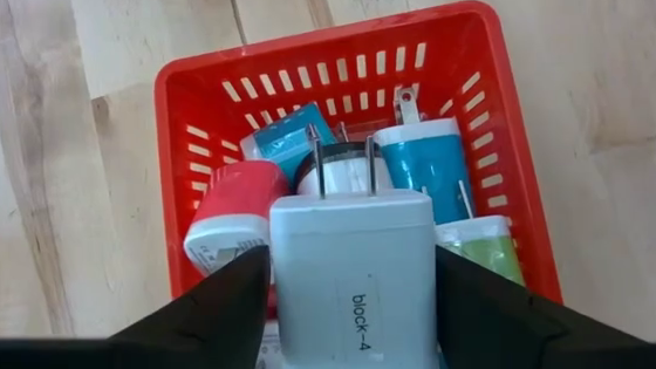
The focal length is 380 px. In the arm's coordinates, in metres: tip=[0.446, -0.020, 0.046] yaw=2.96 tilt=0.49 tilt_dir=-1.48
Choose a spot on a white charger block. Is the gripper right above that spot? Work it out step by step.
White charger block: at (354, 275)
Going straight down, the gripper lands at: (350, 258)
Offset right in the image ≈ 0.003 m
Offset up in the image ≈ -0.003 m
Image right, in the arm's axes = (cos(yaw), sin(yaw)) = (cos(2.96), sin(2.96)) = (-0.984, 0.181)
Image up, in the arm's axes = (-sin(yaw), cos(yaw)) = (-0.181, -0.984)
Move = offset right * image right + offset up * image up = 0.003 * (-0.984, 0.181) + (-0.003) * (-0.181, -0.984) = (-0.002, 0.003) m
Goal = tip + move = (0.446, -0.020) + (-0.002, 0.003) = (0.444, -0.017) m
Distance to move = sqrt((-0.002)^2 + 0.003^2) = 0.004 m
Lined up (within 0.02 m)? 0.004 < 0.02, so yes
